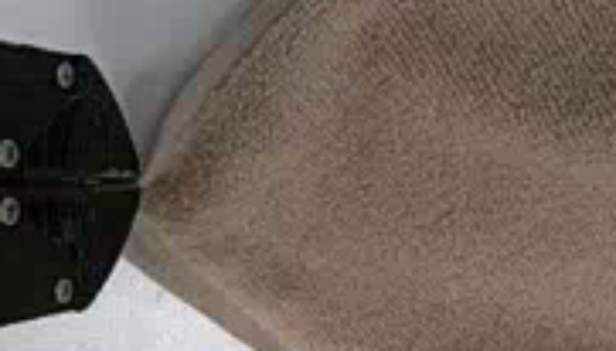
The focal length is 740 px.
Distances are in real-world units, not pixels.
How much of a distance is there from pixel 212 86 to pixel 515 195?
89mm

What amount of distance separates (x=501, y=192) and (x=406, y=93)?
1.58 inches

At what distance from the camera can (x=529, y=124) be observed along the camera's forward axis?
0.618 feet

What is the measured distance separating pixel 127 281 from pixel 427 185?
99mm

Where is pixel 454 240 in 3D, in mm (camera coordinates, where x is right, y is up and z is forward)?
(43, -19, 215)

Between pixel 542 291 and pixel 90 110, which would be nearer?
pixel 90 110

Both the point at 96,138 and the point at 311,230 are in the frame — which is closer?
the point at 96,138

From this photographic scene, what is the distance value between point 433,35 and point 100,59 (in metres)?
0.09

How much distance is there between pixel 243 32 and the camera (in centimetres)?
19.3

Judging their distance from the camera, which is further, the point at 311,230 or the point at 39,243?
the point at 311,230

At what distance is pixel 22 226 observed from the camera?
0.17 metres

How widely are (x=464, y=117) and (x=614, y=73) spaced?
4.0cm

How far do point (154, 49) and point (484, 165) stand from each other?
94mm

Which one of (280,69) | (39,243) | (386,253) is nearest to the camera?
(39,243)

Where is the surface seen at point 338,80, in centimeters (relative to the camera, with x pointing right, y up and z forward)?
(0.9, 2.5, 19.6)

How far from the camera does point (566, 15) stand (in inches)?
6.96

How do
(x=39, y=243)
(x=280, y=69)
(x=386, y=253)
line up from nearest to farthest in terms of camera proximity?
(x=39, y=243) < (x=280, y=69) < (x=386, y=253)

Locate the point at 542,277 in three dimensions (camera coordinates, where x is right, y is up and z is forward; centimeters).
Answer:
(7.1, -3.1, 21.7)

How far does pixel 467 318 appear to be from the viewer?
0.23 m

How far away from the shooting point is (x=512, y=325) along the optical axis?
0.22 metres

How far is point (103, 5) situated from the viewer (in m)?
0.20

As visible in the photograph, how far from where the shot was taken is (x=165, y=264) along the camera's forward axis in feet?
0.75

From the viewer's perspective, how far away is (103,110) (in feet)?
0.62
